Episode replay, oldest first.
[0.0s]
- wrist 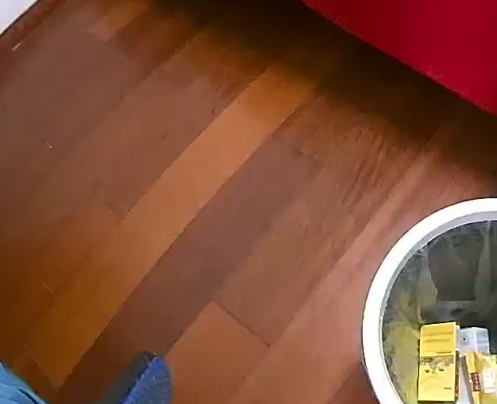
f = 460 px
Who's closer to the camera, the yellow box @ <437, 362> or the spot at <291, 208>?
The yellow box @ <437, 362>, by the look of it.

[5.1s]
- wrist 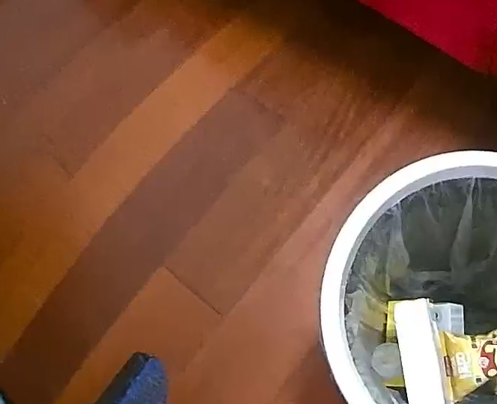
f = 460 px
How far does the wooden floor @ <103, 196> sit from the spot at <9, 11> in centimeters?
They're about 73.7 cm apart.

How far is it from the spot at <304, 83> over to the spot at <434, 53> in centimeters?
23.2 cm

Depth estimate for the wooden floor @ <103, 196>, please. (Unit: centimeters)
Maybe 72.4 cm.

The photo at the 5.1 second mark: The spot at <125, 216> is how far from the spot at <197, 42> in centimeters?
Somewhere around 35.1 cm.

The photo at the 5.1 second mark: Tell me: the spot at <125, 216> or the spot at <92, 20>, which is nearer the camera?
the spot at <125, 216>

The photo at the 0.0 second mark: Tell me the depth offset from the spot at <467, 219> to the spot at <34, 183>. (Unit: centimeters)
The gap is 56.0 cm.

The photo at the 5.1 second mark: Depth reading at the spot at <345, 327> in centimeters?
Its depth is about 31.3 cm.

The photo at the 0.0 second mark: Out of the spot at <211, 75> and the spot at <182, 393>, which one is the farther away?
Farther: the spot at <211, 75>

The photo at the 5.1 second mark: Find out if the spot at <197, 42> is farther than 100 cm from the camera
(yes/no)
no

